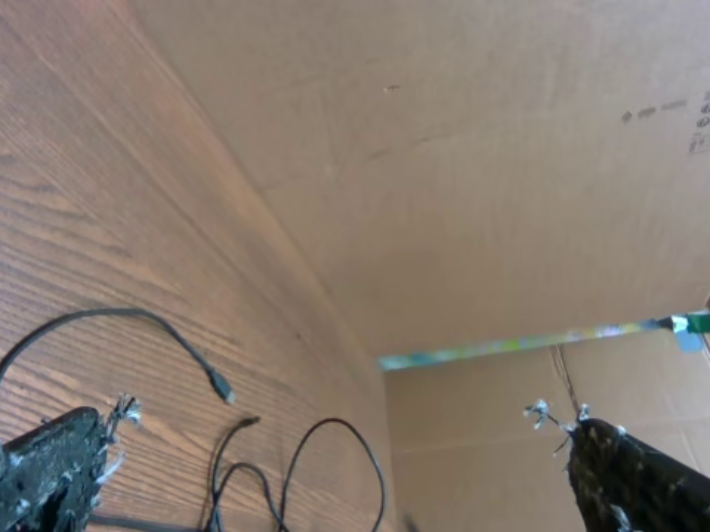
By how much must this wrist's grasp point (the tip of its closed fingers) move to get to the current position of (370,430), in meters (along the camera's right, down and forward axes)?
(0.036, 0.318, 0.929)

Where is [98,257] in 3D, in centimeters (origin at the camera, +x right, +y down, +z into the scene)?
(-19.5, -0.6, 35.8)

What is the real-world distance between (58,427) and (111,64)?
437 mm

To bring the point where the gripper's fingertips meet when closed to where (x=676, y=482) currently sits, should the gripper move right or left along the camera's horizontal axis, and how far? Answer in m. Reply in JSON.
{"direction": "right", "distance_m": 0.049}

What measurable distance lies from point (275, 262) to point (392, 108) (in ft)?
0.90

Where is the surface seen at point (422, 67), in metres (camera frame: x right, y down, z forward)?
(0.079, -0.234, 0.566)

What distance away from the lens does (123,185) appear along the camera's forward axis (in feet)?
1.33

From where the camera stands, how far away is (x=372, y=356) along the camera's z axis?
119.5cm

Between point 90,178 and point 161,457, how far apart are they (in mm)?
229

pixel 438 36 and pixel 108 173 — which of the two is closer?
pixel 108 173

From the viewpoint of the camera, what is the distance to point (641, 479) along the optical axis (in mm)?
75

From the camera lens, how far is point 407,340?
3.855 feet

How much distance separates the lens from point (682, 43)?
0.56 metres

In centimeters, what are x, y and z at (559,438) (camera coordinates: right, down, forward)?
(46.3, 39.1, 109.3)

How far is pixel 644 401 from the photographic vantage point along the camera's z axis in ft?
3.56

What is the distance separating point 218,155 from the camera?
23.59 inches

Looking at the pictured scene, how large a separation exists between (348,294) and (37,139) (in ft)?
2.31

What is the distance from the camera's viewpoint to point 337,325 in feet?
3.19

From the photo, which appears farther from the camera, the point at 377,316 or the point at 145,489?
the point at 377,316

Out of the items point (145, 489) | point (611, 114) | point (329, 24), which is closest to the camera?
point (145, 489)

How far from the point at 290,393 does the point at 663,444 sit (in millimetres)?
856

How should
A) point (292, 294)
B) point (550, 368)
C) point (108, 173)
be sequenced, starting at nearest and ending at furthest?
point (108, 173) < point (292, 294) < point (550, 368)

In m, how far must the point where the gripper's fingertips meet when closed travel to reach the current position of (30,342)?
0.28

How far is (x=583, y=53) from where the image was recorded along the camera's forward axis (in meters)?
0.56

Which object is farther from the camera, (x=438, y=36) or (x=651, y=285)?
(x=651, y=285)

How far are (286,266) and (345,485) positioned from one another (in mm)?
379

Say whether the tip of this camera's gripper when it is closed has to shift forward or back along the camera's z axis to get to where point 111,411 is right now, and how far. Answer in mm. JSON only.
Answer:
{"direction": "forward", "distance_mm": 243}
